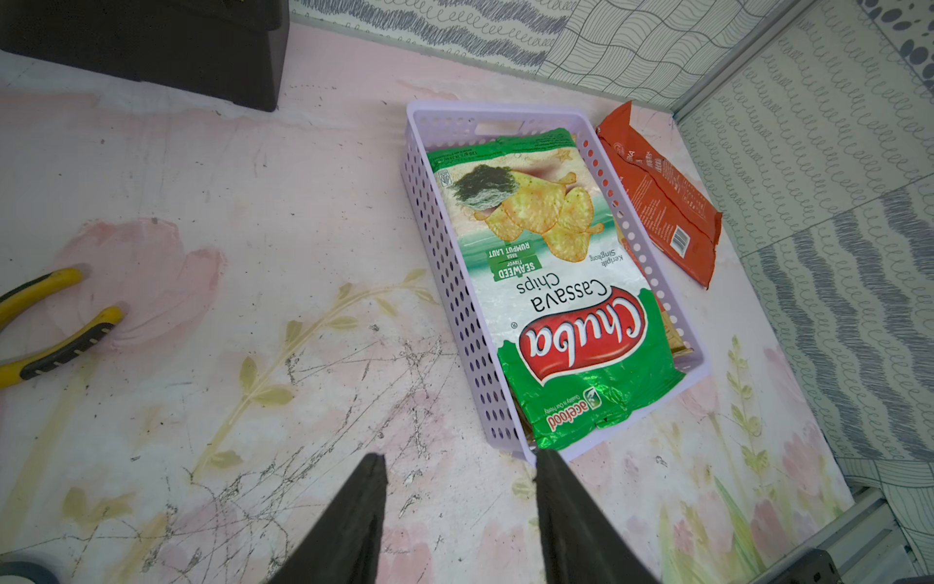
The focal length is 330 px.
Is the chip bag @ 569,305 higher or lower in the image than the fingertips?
higher
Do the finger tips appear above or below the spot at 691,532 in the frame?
above
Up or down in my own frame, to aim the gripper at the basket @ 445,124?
up
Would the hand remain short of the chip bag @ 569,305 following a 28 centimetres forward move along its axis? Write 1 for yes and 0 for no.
0
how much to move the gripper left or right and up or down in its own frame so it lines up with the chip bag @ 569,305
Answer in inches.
4.0 inches right; 2.6 inches down
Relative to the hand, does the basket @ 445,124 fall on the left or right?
left
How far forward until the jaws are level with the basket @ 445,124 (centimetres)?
34.3 centimetres
